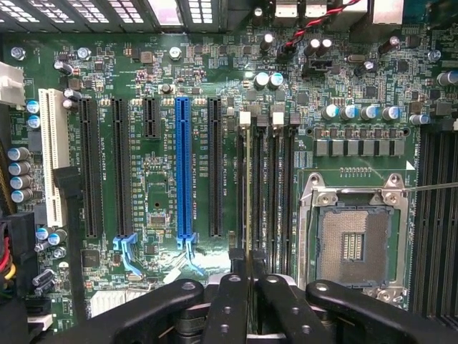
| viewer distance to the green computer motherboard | 18.7cm |
